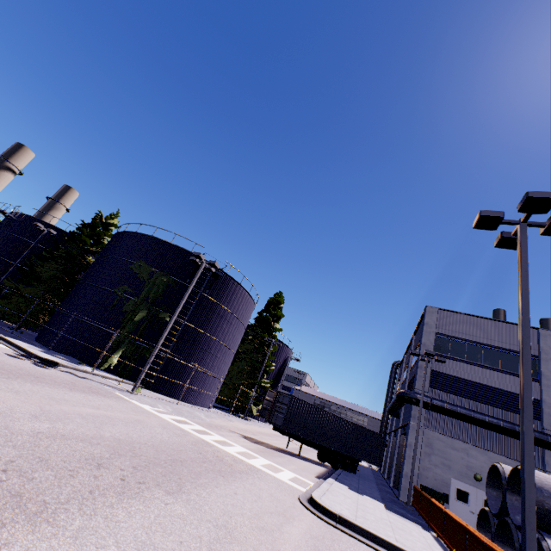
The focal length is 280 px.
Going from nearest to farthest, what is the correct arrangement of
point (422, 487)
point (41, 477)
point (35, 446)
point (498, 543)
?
point (41, 477) → point (35, 446) → point (498, 543) → point (422, 487)

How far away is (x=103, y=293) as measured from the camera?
951 inches

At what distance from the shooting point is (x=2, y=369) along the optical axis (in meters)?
10.6

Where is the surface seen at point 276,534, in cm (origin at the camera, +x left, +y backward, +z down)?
(-3, -628, 589)

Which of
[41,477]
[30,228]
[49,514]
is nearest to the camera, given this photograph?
[49,514]

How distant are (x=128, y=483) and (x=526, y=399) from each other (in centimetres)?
903

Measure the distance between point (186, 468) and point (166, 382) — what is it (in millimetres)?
16833

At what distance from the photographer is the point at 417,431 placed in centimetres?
1914

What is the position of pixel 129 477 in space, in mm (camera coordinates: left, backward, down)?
(3207, -6055, 4437)

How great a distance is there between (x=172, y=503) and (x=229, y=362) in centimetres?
2525

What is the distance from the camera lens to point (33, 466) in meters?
4.94

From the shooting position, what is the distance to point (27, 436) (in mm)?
5953

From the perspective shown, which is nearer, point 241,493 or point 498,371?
point 241,493

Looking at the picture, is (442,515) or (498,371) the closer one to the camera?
(442,515)

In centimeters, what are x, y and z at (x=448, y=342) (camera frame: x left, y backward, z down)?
(-1476, -2344, 568)

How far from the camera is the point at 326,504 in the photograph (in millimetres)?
9484

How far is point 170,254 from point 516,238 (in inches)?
969

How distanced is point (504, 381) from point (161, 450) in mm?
24414

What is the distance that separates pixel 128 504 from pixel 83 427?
13.8 ft

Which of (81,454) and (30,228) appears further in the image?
(30,228)

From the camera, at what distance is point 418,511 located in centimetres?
1602

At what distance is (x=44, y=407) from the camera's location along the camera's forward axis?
827cm

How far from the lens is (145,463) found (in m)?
7.20
